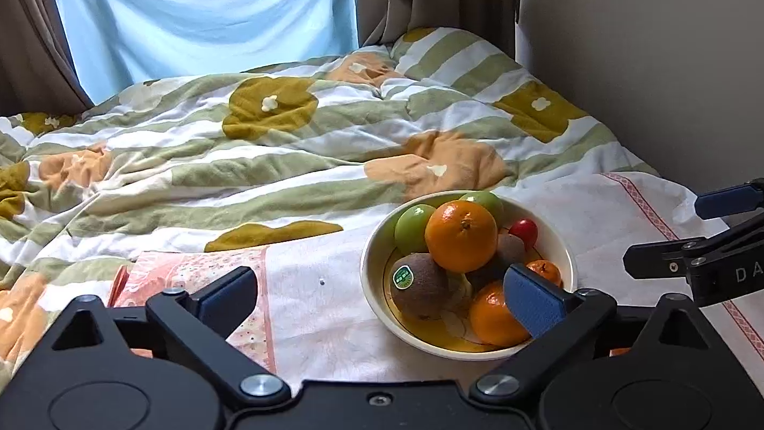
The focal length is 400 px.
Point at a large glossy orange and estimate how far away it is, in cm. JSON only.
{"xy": [462, 229], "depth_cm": 31.4}
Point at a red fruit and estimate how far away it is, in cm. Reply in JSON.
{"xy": [525, 229], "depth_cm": 37.5}
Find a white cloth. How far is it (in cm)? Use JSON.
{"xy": [328, 336], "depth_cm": 33.6}
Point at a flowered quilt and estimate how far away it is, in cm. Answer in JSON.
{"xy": [292, 151], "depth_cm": 87.1}
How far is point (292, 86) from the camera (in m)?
1.013
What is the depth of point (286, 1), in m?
1.390
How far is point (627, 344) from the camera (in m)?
0.085
